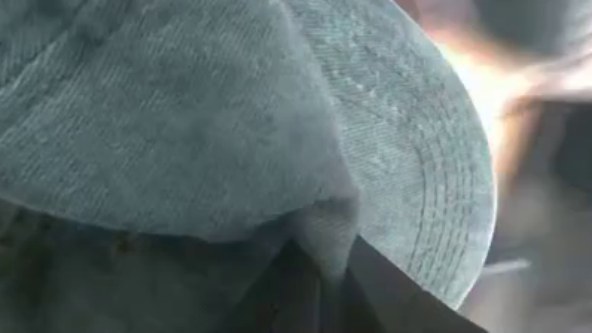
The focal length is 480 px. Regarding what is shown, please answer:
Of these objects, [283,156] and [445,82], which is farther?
[445,82]

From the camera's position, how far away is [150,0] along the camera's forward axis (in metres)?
0.078

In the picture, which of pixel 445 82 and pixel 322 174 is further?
pixel 445 82

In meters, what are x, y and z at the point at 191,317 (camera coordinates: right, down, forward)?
(-0.021, 0.030, 0.095)

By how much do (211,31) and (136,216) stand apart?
36 mm

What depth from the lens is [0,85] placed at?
0.075m

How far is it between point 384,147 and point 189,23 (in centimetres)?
5.7

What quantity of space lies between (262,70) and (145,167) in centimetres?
2.8

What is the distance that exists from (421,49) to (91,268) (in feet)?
0.296

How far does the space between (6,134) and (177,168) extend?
0.029 meters

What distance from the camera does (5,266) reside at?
0.326 ft

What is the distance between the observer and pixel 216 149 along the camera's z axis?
88mm

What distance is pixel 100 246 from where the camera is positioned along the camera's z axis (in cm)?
9.9

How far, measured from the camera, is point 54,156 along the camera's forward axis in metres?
0.080

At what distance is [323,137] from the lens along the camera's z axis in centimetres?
9.3

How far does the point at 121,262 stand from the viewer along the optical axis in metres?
0.098

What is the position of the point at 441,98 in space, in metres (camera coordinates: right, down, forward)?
(0.036, -0.017, 0.123)

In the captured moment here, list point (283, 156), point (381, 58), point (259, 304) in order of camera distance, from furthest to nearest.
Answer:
point (381, 58) > point (283, 156) > point (259, 304)

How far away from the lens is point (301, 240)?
9.4 centimetres

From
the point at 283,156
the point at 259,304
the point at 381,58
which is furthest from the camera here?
the point at 381,58

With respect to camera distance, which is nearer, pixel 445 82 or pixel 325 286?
pixel 325 286

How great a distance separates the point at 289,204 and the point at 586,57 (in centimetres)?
41.2

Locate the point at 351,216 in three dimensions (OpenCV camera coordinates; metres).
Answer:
(0.011, 0.010, 0.095)
